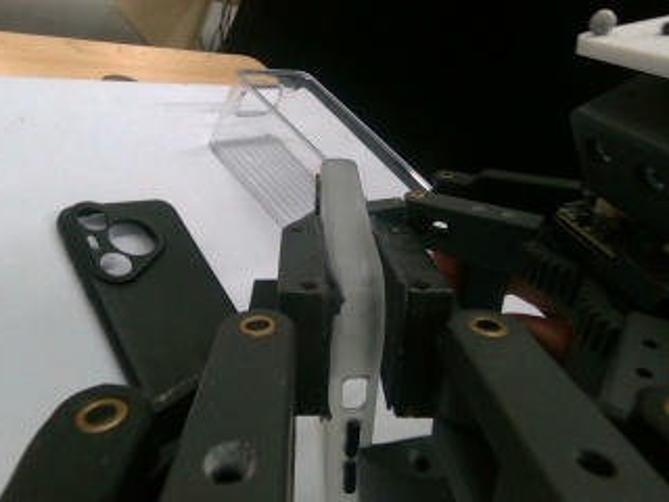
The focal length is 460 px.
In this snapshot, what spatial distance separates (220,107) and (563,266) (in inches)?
15.23

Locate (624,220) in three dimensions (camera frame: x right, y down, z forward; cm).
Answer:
(8.6, -0.9, 14.2)

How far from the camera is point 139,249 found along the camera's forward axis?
0.273 m

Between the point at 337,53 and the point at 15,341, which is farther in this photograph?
the point at 337,53

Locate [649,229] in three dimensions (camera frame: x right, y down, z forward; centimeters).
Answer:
(8.6, -0.6, 13.1)

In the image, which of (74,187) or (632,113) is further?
(74,187)

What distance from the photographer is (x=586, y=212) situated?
15.1 cm

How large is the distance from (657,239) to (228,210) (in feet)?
0.920

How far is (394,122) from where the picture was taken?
1259mm

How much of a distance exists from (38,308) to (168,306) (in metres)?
0.065

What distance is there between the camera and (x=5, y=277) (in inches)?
8.73

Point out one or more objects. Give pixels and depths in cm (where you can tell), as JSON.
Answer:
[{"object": "black phone case", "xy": [141, 287], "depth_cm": 25.0}, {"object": "clear tray", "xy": [272, 157]}]

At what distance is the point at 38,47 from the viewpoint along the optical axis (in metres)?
0.403

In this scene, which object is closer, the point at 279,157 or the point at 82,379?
the point at 82,379

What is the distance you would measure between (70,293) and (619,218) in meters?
0.249

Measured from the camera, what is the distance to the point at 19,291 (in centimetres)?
22.1

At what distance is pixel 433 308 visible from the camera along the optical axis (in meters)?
0.076

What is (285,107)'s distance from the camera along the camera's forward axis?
432mm
